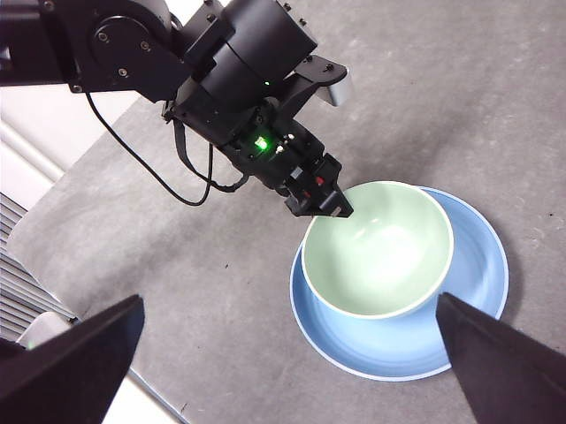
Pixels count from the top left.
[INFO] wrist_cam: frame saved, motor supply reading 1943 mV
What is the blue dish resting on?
a grey surface

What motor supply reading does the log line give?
1943 mV

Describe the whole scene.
A black robot arm with a small green light reaches in from the upper left and grips the rim of a pale green bowl. The bowl is tilted over a light blue plate on a mottled grey surface. Two dark, blurry gripper fingers show at the lower left and lower right edges.

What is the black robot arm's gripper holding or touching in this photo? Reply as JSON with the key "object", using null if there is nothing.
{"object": "pale green bowl"}

depth check: the bowl seen at x=379, y=252 vs the surface at x=154, y=20, which is farther
the bowl seen at x=379, y=252

So how far away from us is the surface at x=206, y=269 in this picture?
49.4 cm

Tell me by how much the surface at x=339, y=52 is farther from the camera than the surface at x=444, y=368.
34.0 cm

